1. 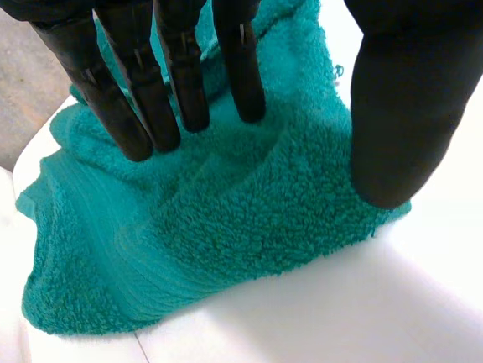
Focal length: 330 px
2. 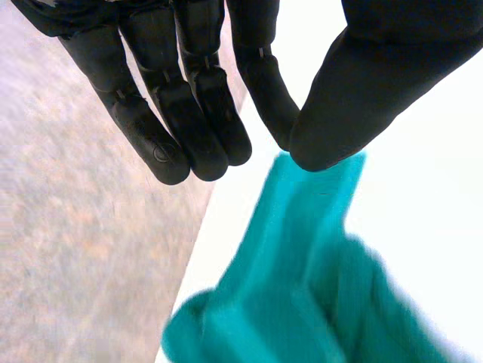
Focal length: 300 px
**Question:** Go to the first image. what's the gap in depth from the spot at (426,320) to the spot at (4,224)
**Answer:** 0.204 m

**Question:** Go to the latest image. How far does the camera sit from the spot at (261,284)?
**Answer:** 0.297 m

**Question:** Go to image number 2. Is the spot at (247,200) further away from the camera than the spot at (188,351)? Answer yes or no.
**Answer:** Yes

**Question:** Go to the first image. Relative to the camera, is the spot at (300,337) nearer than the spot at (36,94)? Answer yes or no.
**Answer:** Yes

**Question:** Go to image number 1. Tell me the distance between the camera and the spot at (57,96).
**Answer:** 0.477 m

